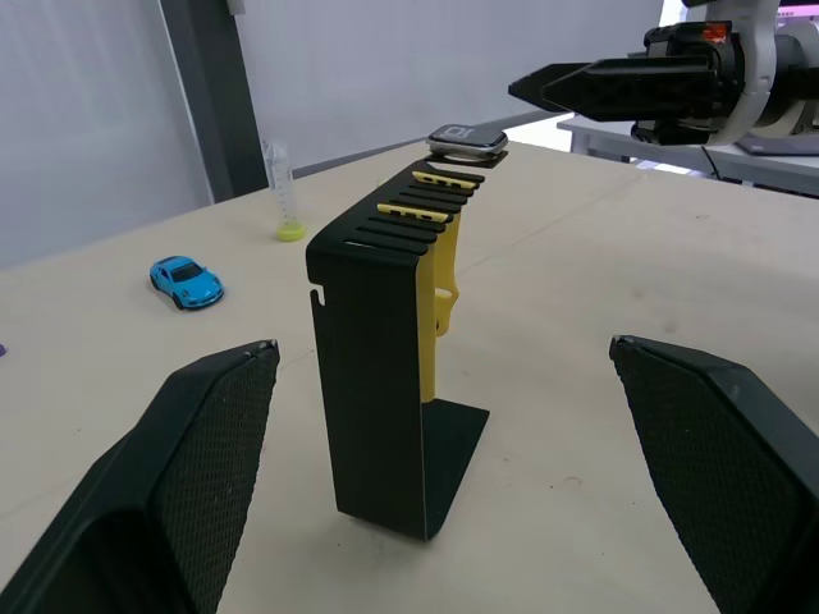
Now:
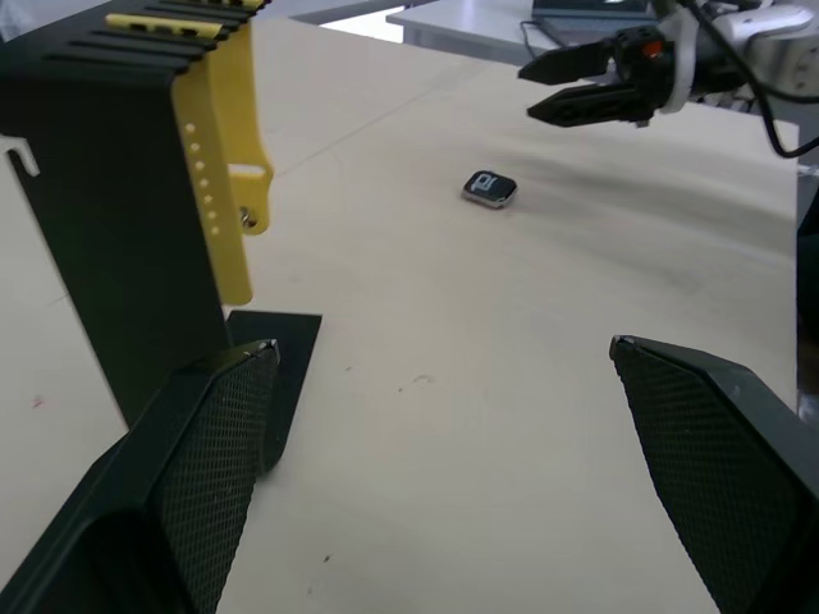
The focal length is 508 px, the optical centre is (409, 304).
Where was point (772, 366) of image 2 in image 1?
out of view
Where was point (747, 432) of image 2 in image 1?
on the gripper
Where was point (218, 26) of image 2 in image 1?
[446, 214]
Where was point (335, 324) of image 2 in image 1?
[499, 419]
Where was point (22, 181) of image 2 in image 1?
[313, 307]
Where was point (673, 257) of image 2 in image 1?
out of view
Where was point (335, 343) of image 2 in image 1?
[496, 435]
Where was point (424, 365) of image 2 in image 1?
[575, 468]
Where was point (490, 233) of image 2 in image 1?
hidden
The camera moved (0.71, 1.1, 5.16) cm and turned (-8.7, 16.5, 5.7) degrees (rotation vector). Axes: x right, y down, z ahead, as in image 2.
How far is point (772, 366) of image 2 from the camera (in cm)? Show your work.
In image 1: out of view, so can't triangulate
Depth by eye ≈ 30.1 cm
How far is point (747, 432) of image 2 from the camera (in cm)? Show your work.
In image 1: it moves with the camera, so can't triangulate
Depth by eye ≈ 6.4 cm
